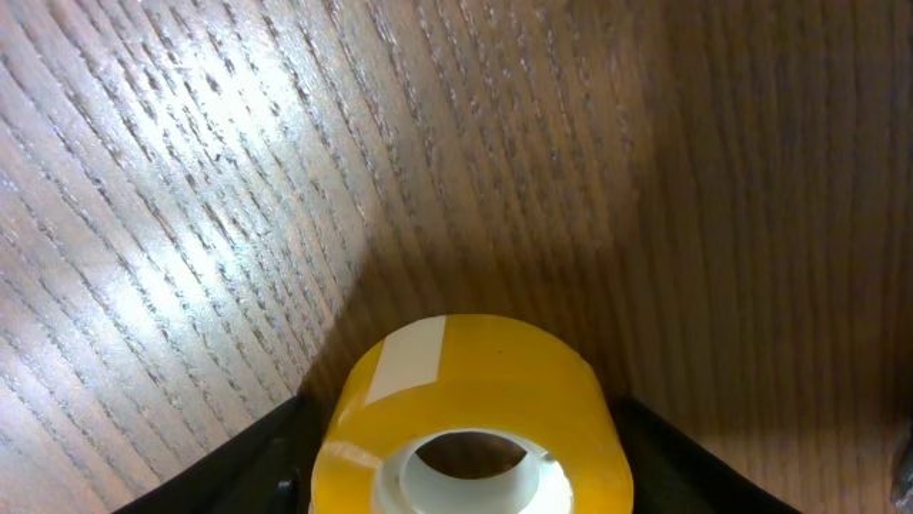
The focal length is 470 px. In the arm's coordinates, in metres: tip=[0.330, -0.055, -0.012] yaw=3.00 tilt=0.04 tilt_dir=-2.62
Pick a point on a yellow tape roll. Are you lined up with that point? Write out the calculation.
Yellow tape roll: at (467, 373)
Where the gripper would land: (455, 421)
Gap right in the picture ~ 0.001 m
Gap up in the picture ~ 0.026 m
Picture right, in the arm's axes = (cos(yaw), sin(yaw)) = (cos(3.00), sin(3.00)) = (-0.990, 0.141)
Picture up, in the arm's axes = (-sin(yaw), cos(yaw)) = (-0.141, -0.990)
Move = gap right * picture right + gap up * picture up = 0.001 * (-0.990, 0.141) + 0.026 * (-0.141, -0.990) = (-0.005, -0.026) m
Goal = tip + move = (0.330, -0.055) + (-0.005, -0.026) = (0.325, -0.081) m
Length of the move = sqrt((-0.005)**2 + (-0.026)**2) = 0.026 m
Lined up (within 0.02 m)? 0.026 >= 0.02, so no
